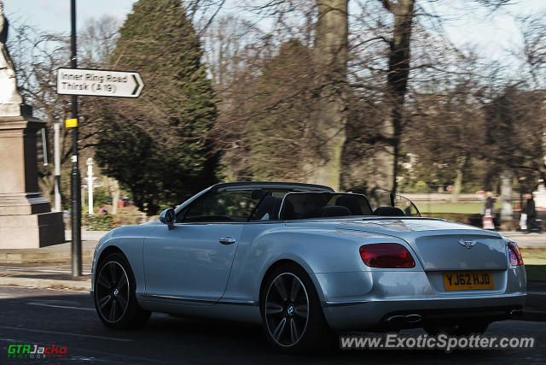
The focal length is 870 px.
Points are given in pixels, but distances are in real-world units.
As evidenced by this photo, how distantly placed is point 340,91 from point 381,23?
171 centimetres

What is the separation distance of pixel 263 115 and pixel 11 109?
31.8 ft

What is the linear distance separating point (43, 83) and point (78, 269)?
1887 cm

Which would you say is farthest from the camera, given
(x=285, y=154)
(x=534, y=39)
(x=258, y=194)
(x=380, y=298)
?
(x=534, y=39)

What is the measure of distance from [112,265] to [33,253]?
14.5 m

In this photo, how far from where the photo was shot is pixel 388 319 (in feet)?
19.9

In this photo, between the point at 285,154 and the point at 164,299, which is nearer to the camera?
the point at 164,299

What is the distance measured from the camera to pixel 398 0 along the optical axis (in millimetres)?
17547

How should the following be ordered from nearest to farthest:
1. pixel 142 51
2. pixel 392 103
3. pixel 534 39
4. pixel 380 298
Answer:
pixel 380 298 < pixel 392 103 < pixel 534 39 < pixel 142 51

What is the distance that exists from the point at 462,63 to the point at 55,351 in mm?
12257

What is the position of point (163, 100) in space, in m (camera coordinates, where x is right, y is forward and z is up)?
(-4.49, 35.44, 3.35)

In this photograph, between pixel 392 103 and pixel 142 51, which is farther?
pixel 142 51

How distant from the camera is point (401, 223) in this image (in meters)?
6.77

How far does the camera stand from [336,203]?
7535 millimetres

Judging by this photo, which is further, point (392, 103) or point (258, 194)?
point (392, 103)

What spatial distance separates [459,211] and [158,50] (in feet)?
98.5

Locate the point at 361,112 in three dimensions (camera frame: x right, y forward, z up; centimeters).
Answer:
(174, 1703, 138)

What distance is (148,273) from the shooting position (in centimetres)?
819

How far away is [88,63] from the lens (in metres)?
33.1

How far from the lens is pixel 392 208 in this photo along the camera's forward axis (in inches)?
295

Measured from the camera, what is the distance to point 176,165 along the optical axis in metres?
35.8

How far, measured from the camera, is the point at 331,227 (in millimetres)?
6633

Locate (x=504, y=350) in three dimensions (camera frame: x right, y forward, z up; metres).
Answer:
(1.87, 7.00, -1.35)
